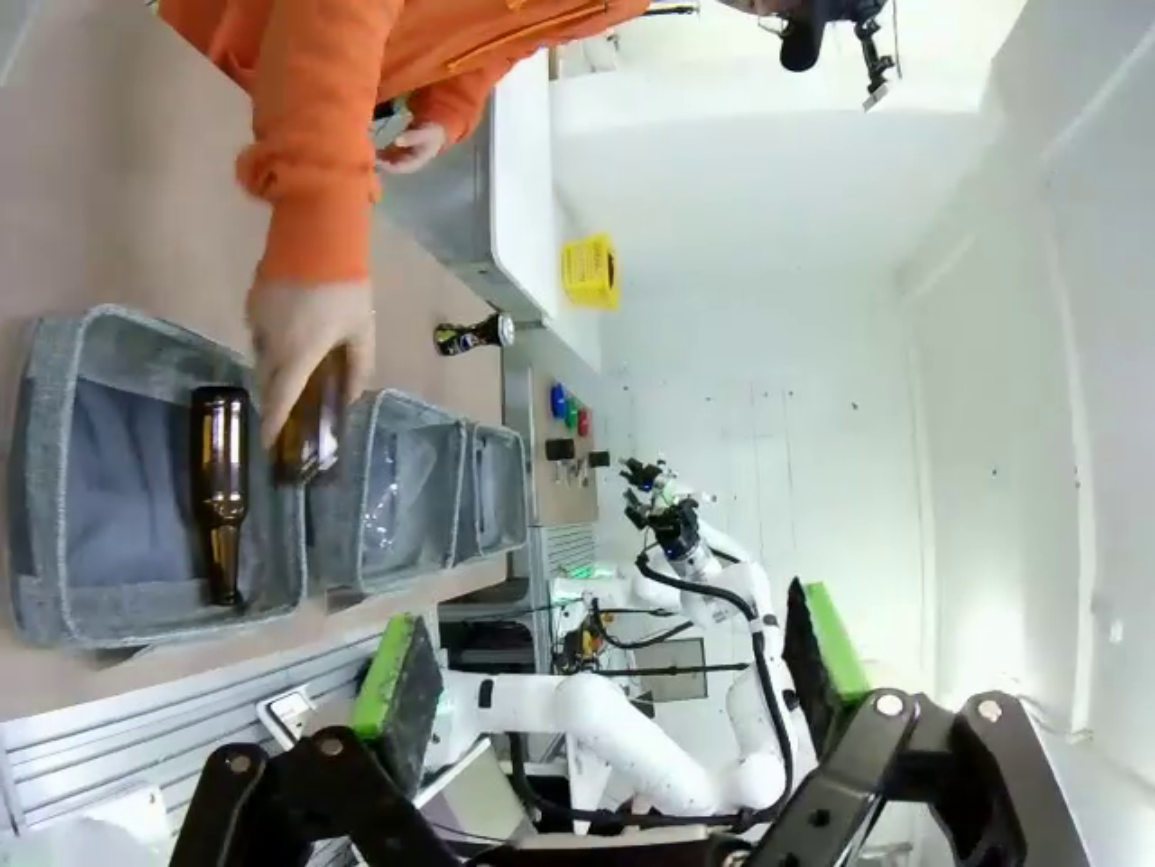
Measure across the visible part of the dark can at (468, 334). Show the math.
Real size ≈ 13.8 cm
Edges: (435, 340), (513, 328)
Size in the image = √((513 − 435)² + (340 − 328)²) = 79 px
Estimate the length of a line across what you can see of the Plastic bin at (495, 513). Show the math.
Real size ≈ 24.7 cm
Edges: (491, 554), (503, 428)
Size in the image = √((503 − 491)² + (554 − 428)²) = 127 px
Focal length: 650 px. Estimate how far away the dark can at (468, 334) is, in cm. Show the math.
Depth = focal length × real size ÷ size in the image = 650 × 13.8 ÷ 79 = 113.5 cm
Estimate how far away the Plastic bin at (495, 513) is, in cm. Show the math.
Depth = focal length × real size ÷ size in the image = 650 × 24.7 ÷ 127 = 126.4 cm
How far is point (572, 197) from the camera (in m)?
2.928
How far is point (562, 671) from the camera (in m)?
2.278
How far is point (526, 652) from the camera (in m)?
2.582
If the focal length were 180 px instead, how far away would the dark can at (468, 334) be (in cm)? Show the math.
Depth = focal length × real size ÷ size in the image = 180 × 13.8 ÷ 79 = 31.4 cm
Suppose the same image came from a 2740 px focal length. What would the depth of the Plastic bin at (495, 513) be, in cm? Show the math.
Depth = focal length × real size ÷ size in the image = 2740 × 24.7 ÷ 127 = 532.9 cm
